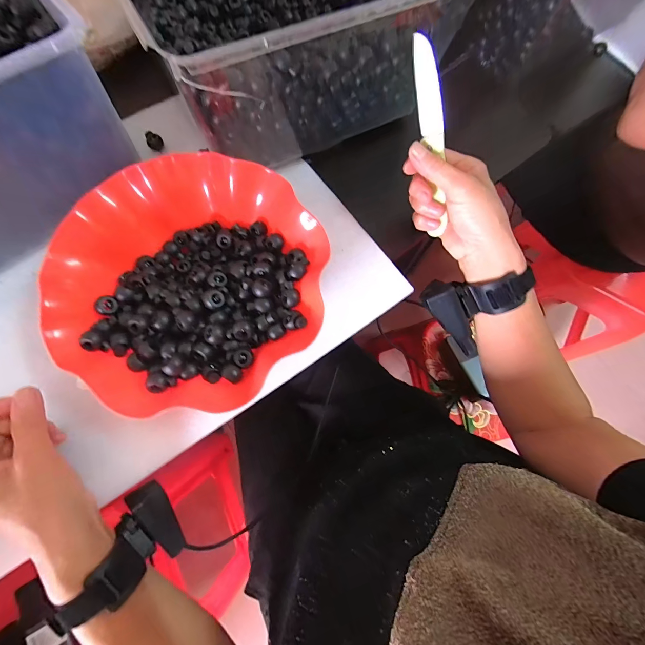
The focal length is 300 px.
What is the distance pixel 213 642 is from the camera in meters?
0.265

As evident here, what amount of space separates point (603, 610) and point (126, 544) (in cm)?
33.3

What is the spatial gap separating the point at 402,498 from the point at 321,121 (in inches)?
14.77

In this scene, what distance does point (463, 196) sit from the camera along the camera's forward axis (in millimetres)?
264

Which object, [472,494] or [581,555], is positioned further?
[472,494]

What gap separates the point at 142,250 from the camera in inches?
11.67

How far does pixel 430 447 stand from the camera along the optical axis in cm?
31.5

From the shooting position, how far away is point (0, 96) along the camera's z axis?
0.740 feet

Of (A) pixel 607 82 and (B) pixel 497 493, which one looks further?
(A) pixel 607 82

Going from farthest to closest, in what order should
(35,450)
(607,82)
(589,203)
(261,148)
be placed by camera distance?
(589,203)
(607,82)
(261,148)
(35,450)

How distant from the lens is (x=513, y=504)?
0.720 ft

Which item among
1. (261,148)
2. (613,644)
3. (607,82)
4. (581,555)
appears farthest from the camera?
(607,82)

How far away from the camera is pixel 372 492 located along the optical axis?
28.2 cm

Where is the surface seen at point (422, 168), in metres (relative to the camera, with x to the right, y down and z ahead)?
(0.091, -0.140, 0.273)

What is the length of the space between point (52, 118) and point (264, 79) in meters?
0.184

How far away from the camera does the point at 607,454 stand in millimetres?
244

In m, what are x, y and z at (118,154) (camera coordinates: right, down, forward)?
(-0.202, -0.167, 0.297)

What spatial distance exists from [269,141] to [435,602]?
1.297 ft

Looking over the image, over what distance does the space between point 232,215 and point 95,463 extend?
0.270 m

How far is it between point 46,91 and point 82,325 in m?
0.189

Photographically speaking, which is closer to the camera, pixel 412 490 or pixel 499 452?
pixel 412 490

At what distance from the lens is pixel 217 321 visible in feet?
0.845

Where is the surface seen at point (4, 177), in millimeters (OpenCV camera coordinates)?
(-272, -125, 257)
